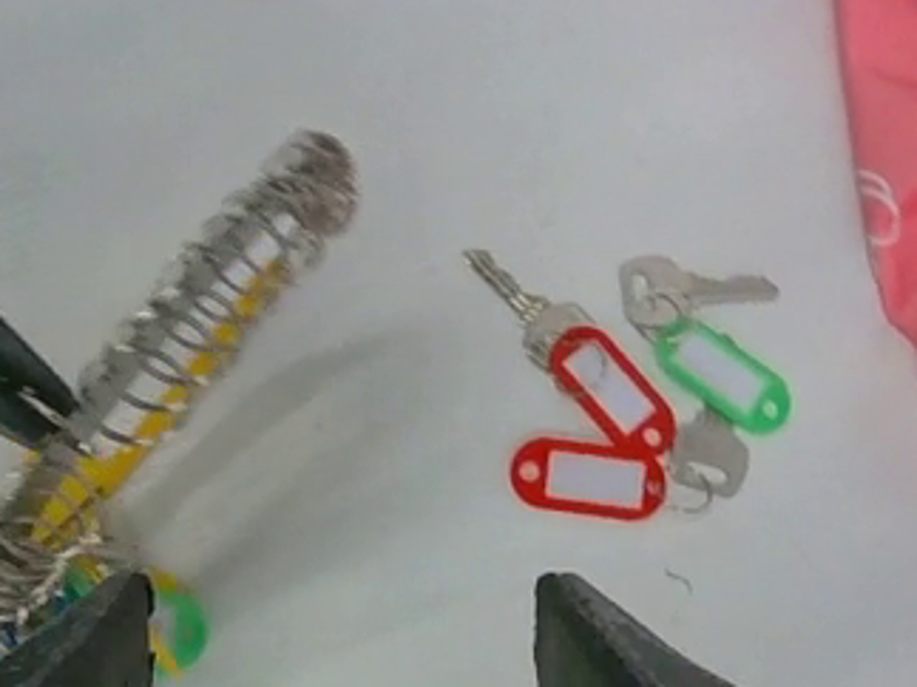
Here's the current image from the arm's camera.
Prompt: In Hebrew reading order, which of the green tag at column 745, row 393 or the red-tagged key at column 557, row 472 would be read last?
Response: The red-tagged key

Prompt: Is the x-value of the green tag at column 745, row 393 larger than that of the red-tagged key at column 557, row 472 in the image?
Response: Yes

